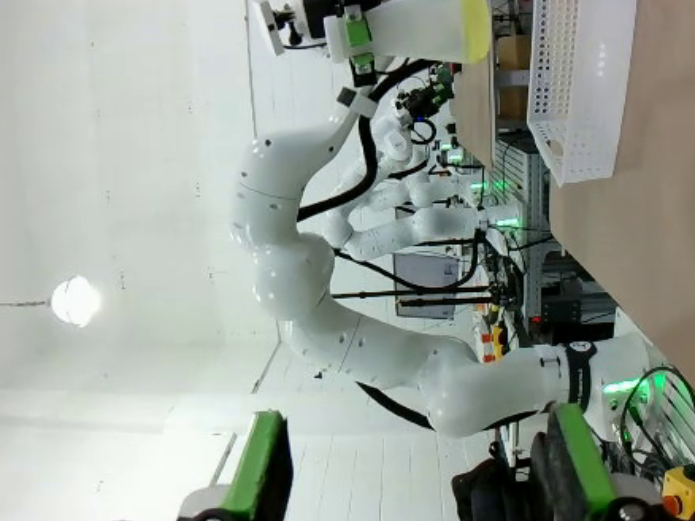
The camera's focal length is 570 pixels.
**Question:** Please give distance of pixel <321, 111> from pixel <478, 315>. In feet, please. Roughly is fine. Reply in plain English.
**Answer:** They're about 8 feet apart.

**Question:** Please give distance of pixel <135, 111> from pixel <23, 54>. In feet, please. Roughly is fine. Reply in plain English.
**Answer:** They're about 4 feet apart.

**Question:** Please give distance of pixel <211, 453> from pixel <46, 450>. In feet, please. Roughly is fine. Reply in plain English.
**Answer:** They're about 4 feet apart.

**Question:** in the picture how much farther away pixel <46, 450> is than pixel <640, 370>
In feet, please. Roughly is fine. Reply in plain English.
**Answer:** I'd say 9 feet.

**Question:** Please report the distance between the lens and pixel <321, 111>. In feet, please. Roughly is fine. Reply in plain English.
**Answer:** Approximately 15 feet.

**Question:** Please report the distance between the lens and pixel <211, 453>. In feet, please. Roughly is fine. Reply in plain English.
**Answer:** The camera is 12 feet from pixel <211, 453>.

